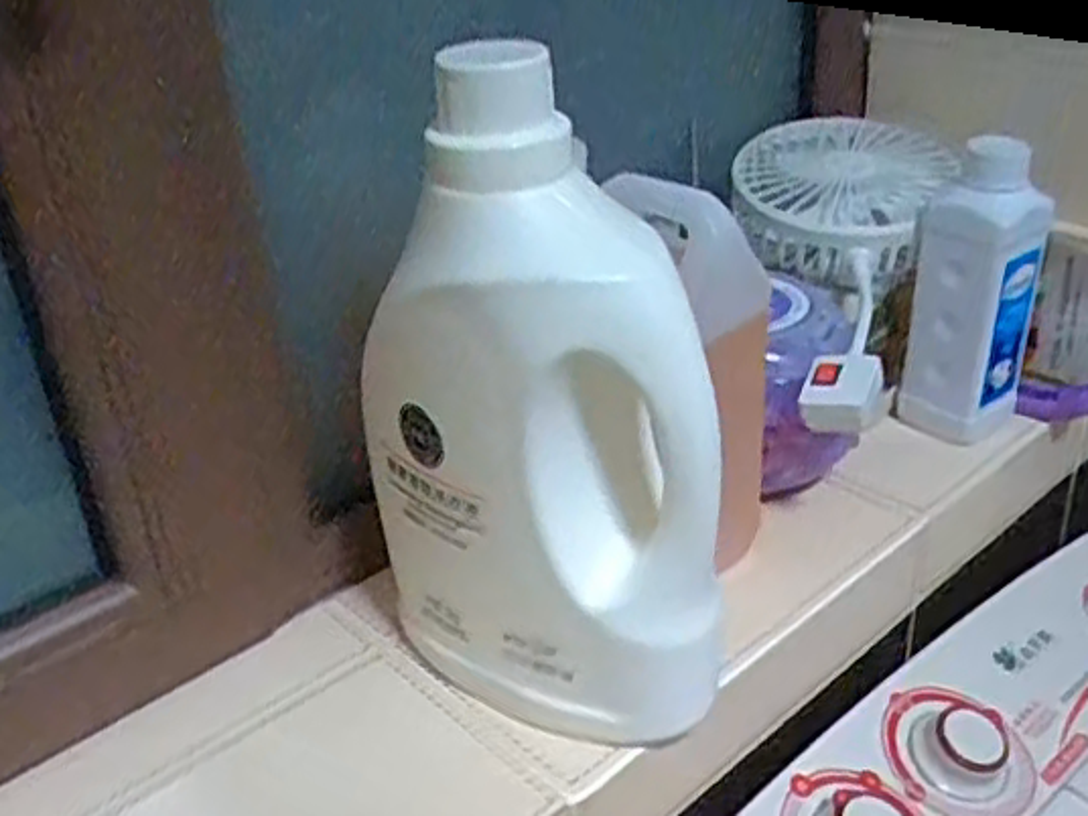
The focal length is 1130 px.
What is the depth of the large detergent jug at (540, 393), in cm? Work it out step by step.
Opposite edges: (544, 45), (540, 729)
Actual size ≈ 31.9 cm
Size in pixels = √((544 - 540)² + (729 - 45)²) = 684 px
Distance = focal length × actual size / size in pixels = 1130 × 31.9 / 684 = 52.7 cm
